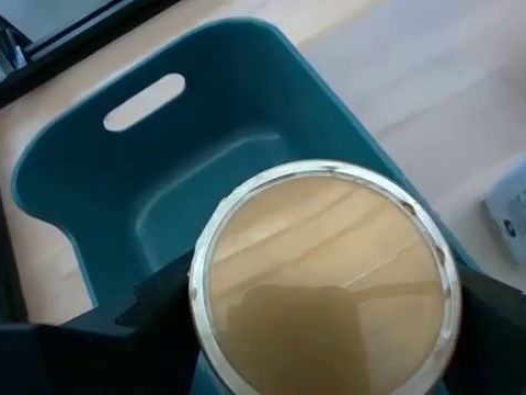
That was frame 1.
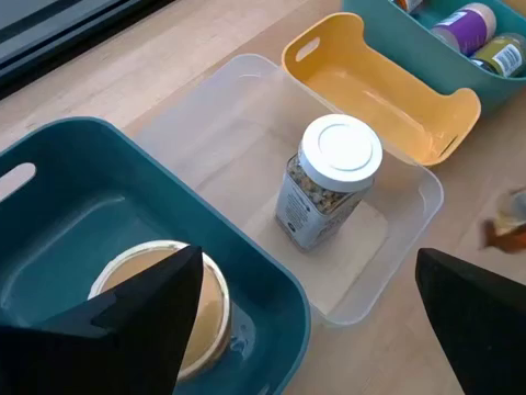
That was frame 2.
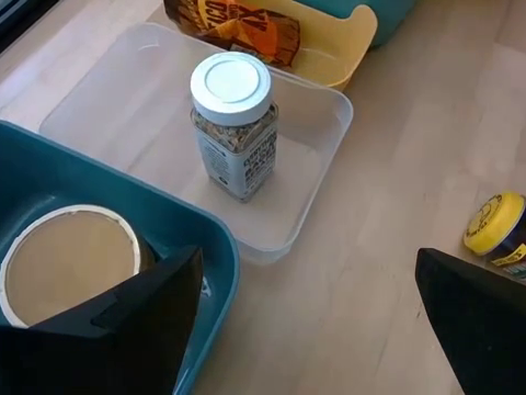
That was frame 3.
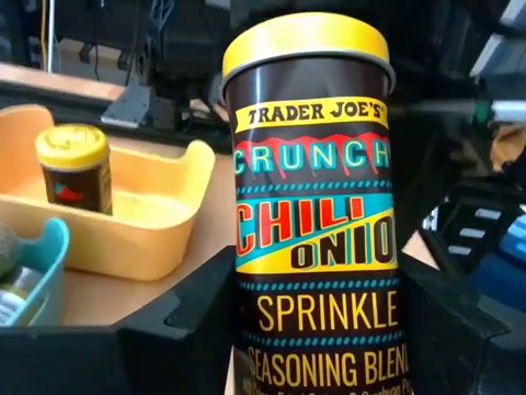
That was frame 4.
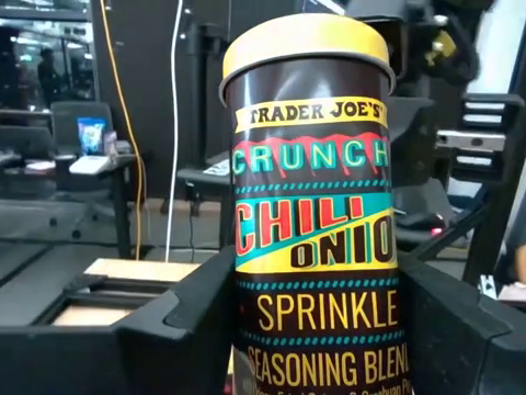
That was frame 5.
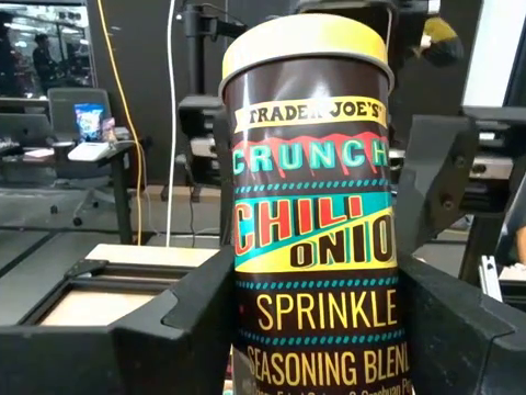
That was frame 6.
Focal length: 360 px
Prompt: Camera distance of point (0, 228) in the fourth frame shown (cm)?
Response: ~22.7 cm.

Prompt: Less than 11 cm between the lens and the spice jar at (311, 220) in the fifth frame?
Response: Yep.

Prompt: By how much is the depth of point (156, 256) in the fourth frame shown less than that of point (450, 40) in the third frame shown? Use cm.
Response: 7.1 cm.

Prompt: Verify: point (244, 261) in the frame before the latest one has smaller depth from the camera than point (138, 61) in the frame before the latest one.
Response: Yep.

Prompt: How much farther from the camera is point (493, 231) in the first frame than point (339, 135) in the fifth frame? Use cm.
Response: 10.6 cm.

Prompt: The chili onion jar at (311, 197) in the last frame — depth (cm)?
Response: ~8.0 cm.

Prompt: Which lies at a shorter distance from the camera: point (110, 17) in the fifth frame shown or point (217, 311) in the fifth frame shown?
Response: Point (217, 311) in the fifth frame shown.

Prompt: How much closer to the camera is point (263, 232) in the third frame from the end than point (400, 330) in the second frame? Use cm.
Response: 17.9 cm.

